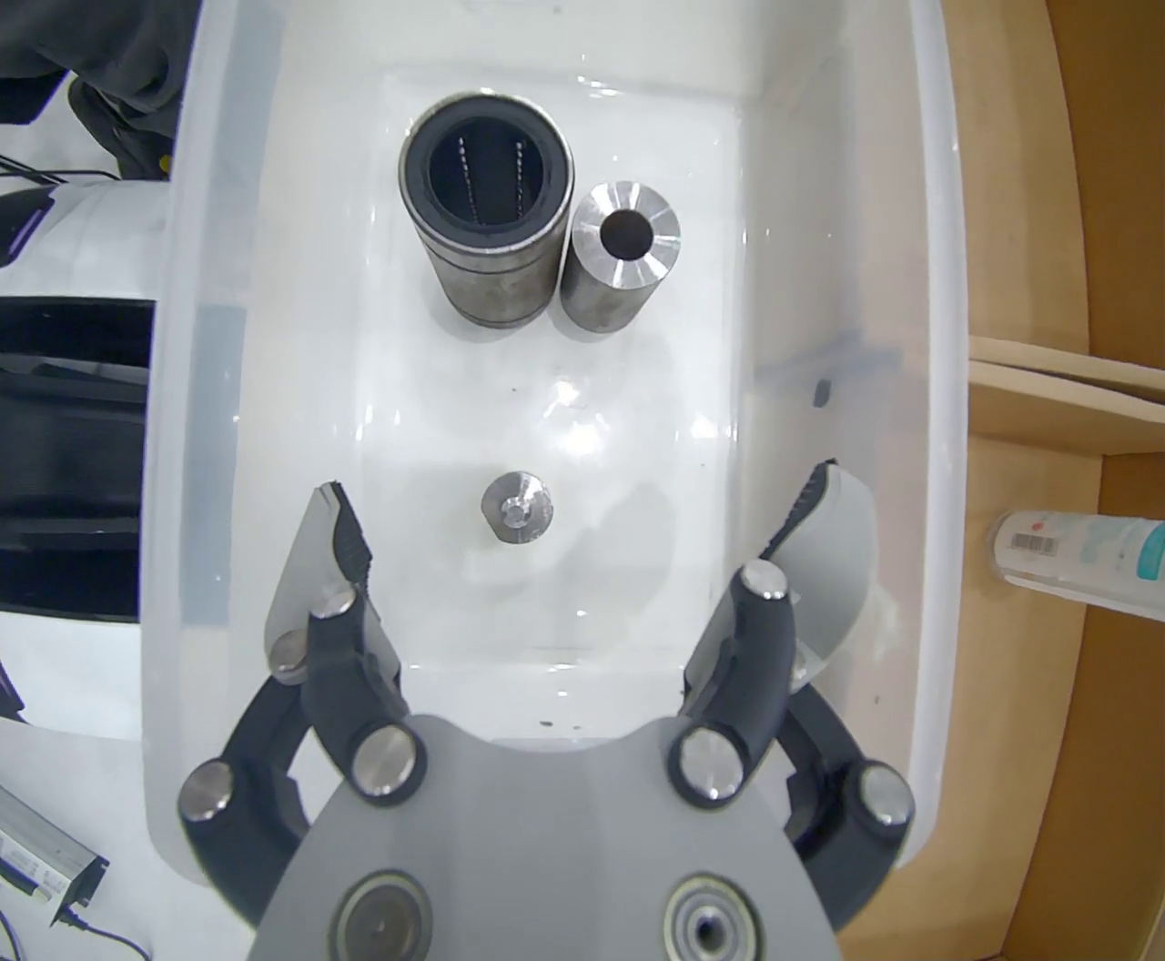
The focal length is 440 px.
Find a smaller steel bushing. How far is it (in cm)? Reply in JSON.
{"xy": [622, 256], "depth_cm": 15.9}
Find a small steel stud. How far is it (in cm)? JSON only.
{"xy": [518, 509], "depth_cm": 14.5}
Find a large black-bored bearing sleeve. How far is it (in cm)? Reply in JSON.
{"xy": [491, 245], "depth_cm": 12.7}
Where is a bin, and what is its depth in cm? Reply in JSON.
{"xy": [930, 273], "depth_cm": 10.9}
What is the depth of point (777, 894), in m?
0.046
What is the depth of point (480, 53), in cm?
18.4
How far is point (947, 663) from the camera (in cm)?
10.7
